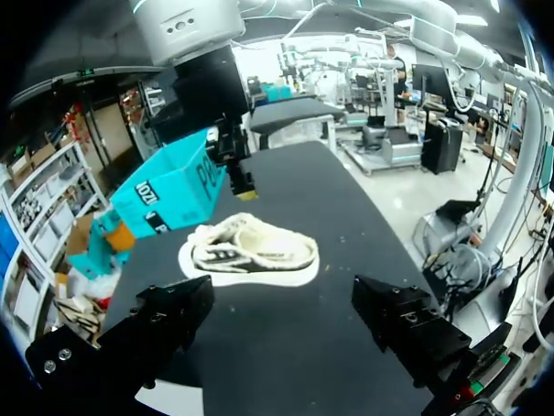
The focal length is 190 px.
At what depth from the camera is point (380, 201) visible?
1471 millimetres

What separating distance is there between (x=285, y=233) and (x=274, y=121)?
118.6cm

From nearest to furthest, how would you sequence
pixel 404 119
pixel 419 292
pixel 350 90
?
pixel 419 292 < pixel 404 119 < pixel 350 90

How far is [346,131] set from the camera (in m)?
2.981

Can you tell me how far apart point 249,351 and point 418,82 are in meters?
2.461

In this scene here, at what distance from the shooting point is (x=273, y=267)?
26.2 cm

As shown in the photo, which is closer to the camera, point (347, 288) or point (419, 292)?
point (419, 292)

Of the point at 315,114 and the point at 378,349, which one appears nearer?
the point at 378,349

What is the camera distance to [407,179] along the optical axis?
64.42 inches

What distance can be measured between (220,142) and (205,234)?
0.601ft

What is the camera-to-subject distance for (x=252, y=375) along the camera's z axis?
187 mm

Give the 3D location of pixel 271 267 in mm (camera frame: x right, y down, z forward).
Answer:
(-8, 82, 262)

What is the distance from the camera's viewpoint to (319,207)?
1.430 ft

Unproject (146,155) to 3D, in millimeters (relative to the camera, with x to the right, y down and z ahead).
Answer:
(-2642, -1076, 3189)

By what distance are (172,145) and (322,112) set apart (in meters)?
1.071

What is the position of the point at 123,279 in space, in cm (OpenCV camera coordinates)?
(-41.0, 18.5, 36.7)

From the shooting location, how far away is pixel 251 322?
25.6 centimetres

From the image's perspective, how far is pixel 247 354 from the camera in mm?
215

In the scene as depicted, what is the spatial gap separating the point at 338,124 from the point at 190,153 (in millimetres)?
2876

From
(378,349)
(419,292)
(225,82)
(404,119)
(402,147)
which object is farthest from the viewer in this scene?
(404,119)

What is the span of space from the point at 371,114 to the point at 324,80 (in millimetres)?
1968

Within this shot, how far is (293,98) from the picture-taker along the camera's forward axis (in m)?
2.393
